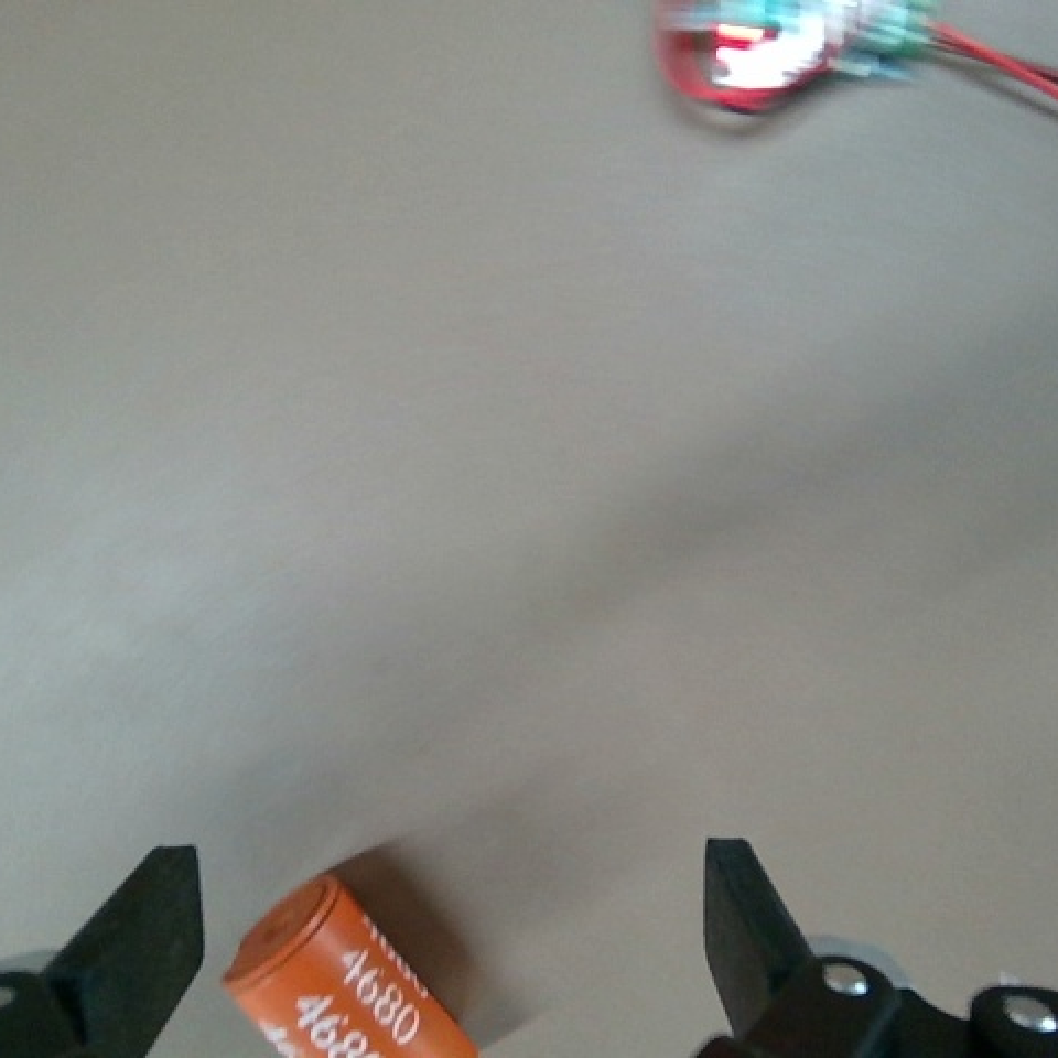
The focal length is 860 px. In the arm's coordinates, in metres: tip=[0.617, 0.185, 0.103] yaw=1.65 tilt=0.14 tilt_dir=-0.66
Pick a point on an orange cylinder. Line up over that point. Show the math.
Orange cylinder: pixel (316, 975)
Spot straight below the gripper: (511, 666)
Offset right in the image ≈ -0.059 m
Offset up in the image ≈ -0.087 m
Image right, in the arm's axes = (cos(yaw), sin(yaw)) = (cos(1.65), sin(1.65)) = (-0.079, 0.997)
Image up, in the arm's axes = (-sin(yaw), cos(yaw)) = (-0.997, -0.079)
Move = offset right · image right + offset up · image up = -0.059 · (-0.079, 0.997) + (-0.087) · (-0.997, -0.079) = (0.091, -0.052) m
Target = tip + move = (0.617, 0.185) + (0.091, -0.052) = (0.708, 0.133) m
Distance to move = √(0.091² + (-0.052)²) = 0.105 m
Lined up before moving (within 0.02 m)? 0.105 ≥ 0.02, so no
